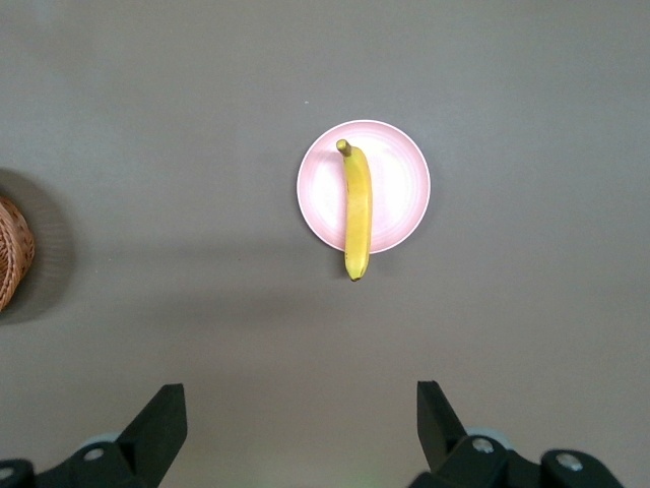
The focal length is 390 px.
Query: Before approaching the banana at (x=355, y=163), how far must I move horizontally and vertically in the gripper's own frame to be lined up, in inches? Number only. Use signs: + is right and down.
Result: 2.1, -5.0
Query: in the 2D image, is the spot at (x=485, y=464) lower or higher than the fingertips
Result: lower
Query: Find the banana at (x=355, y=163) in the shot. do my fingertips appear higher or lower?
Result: lower
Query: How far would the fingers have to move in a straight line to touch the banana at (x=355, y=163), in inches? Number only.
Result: 16.3
